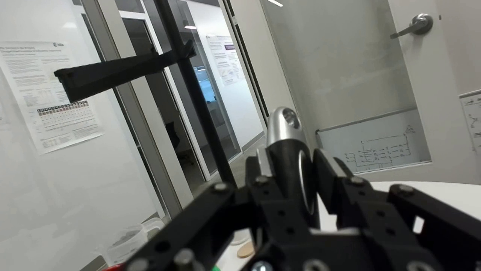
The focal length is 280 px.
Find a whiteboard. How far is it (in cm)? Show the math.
Location: (380, 143)
Endpoints: (367, 121), (378, 169)
Size in pixels = sqrt((378 - 367)^2 + (169 - 121)^2) = 49 px
Actual size: about 31.2 cm
Depth = focal length * actual size / size in pixels = 280 * 31.2 / 49 = 178.3 cm
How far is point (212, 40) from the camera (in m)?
4.140
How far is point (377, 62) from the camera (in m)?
1.487
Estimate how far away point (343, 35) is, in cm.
150.1
